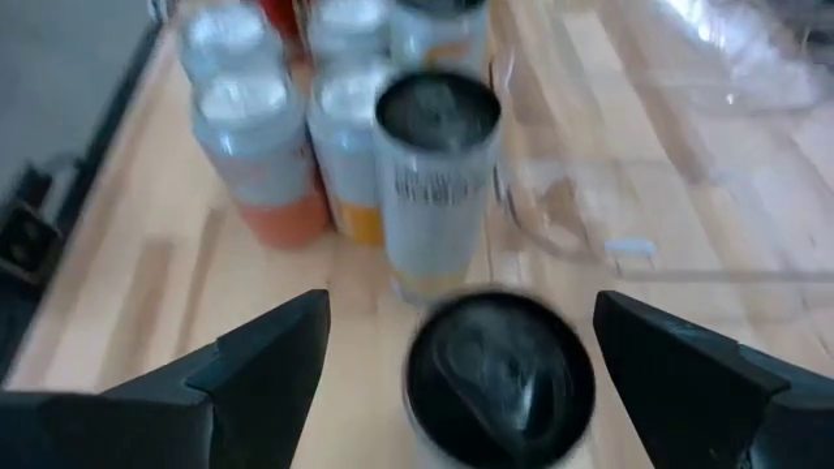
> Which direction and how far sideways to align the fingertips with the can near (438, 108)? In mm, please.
4 left
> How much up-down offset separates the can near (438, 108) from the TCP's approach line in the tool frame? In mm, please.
44 up
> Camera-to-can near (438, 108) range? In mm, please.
176
